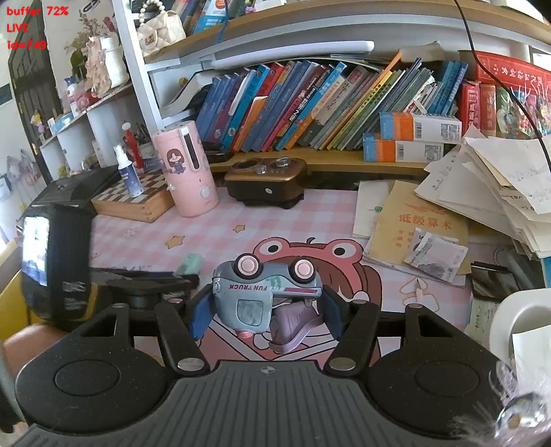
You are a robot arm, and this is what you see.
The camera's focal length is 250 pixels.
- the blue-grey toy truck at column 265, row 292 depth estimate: 11 cm
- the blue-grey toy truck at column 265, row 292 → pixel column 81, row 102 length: 103 cm
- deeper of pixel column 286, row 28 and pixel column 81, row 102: pixel column 81, row 102
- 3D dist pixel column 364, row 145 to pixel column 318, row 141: 12 cm
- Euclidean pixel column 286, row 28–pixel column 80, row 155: 115 cm
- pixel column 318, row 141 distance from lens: 50 cm
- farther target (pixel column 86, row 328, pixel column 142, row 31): pixel column 142, row 31
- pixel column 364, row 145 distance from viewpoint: 41 cm
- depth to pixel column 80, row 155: 101 cm
